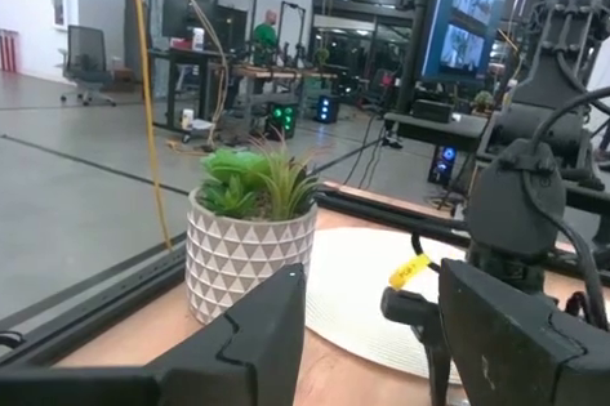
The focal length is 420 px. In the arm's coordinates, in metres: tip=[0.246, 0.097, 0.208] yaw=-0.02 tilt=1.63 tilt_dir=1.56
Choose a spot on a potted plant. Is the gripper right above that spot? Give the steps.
Potted plant: at (253, 212)
Going straight down, the gripper lands: below the image
Offset right in the image ≈ -0.074 m
Offset up in the image ≈ 0.289 m
Image right, in the arm's axes = (cos(yaw), sin(yaw)) = (cos(-0.02), sin(-0.02)) = (1.000, -0.020)
Image up, in the arm's axes = (-sin(yaw), cos(yaw)) = (0.020, 1.000)
Move = offset right × image right + offset up × image up = -0.074 × (1.000, -0.020) + 0.289 × (0.020, 1.000) = (-0.068, 0.290) m
Goal = tip + move = (0.246, 0.097) + (-0.068, 0.290) = (0.178, 0.387) m
Distance to move = √((-0.068)² + 0.290²) = 0.298 m
Lined up (within 0.02 m)? 0.298 ≥ 0.02, so no
